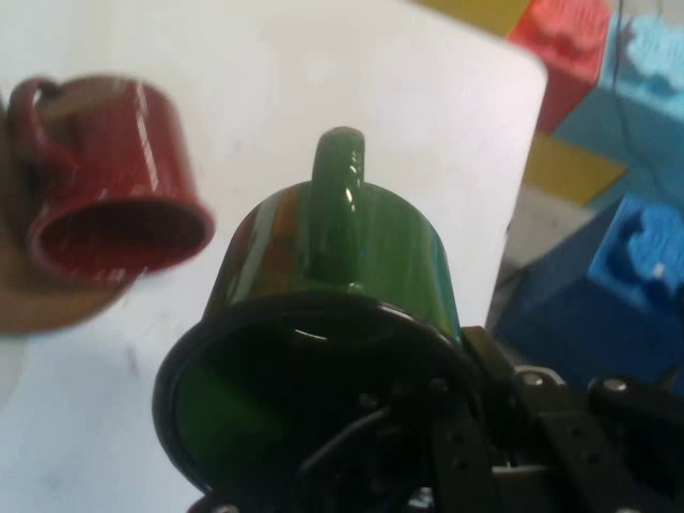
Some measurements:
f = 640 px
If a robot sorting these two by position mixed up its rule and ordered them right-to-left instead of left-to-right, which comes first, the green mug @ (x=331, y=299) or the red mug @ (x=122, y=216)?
the green mug
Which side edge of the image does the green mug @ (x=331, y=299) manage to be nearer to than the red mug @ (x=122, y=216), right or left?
right
